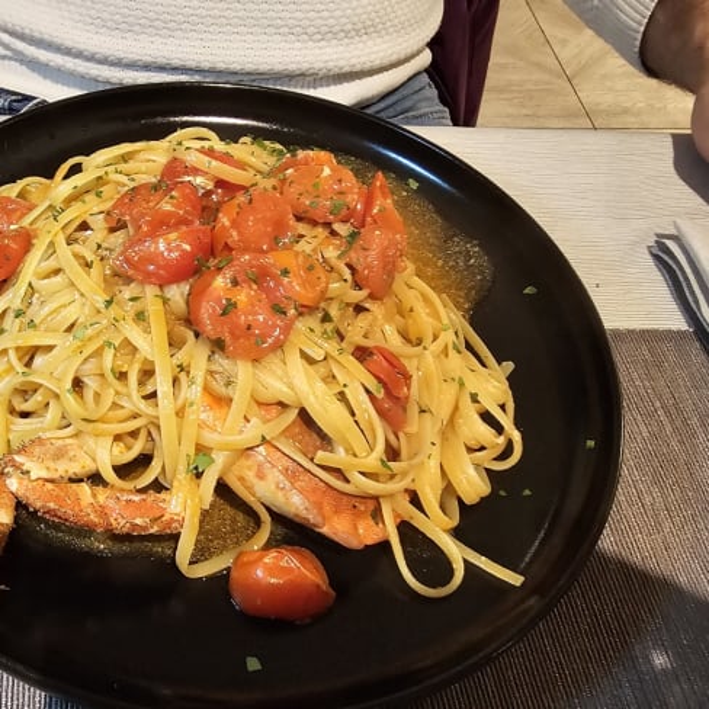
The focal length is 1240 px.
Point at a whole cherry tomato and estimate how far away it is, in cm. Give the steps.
Position in the image: (281, 584)
Edge pixels: (230, 576), (333, 592)
Span in pixels = √((333 − 230)² + (592 − 576)²) = 104 px
True span ≈ 3.1 cm
Depth = focal length × true span / span in pixels = 1240 × 3.1 / 104 = 37.0 cm
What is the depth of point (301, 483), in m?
0.400
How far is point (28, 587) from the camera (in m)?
0.361
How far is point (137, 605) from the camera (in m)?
0.365
